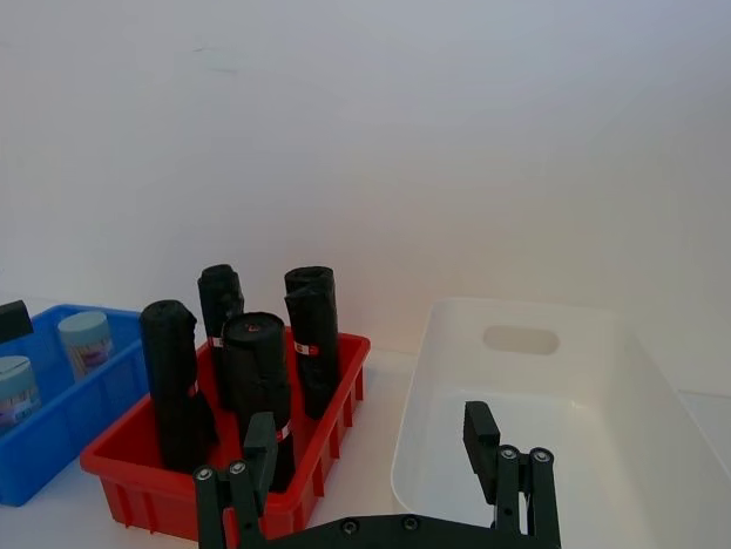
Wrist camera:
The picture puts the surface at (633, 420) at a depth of 41.0 cm.
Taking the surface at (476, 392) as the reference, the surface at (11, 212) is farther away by 18.9 cm.
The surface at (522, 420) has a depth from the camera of 48.3 cm.
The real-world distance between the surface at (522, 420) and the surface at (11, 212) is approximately 79.8 cm.
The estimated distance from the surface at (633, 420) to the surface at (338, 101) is 43.9 cm.
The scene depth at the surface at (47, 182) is 67.3 cm.
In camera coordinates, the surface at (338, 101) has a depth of 52.6 cm.
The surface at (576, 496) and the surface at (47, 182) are 78.1 cm apart.
